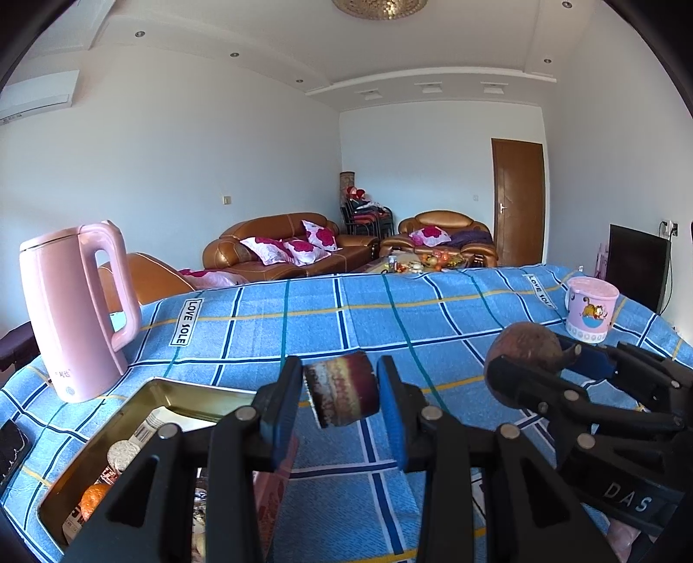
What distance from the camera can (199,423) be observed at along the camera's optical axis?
0.202m

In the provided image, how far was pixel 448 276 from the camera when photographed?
429 mm

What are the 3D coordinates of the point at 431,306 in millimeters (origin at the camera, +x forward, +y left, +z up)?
(380, -138, -15)

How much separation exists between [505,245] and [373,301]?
4.160 meters

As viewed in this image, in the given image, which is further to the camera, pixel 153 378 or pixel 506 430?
pixel 153 378

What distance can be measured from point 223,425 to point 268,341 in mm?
267

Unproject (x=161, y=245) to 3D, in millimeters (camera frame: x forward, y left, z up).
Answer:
(1924, 1563, 448)

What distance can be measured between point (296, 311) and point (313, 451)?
217 millimetres

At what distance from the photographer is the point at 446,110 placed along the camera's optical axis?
10.596ft

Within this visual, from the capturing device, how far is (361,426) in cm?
20.9

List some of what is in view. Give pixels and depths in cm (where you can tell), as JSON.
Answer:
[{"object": "gold tin", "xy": [143, 416], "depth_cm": 18.0}, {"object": "pink kettle", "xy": [74, 312]}, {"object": "counter", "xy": [347, 312], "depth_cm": 36.8}]

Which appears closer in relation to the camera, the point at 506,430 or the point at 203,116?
the point at 506,430

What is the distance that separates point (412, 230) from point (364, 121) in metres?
2.179

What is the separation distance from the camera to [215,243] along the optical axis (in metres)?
2.291

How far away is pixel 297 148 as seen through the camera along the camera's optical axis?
3.283 meters

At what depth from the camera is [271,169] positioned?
2.951 metres

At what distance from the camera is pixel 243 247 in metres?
2.282

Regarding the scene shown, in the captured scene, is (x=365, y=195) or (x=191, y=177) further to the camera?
(x=365, y=195)
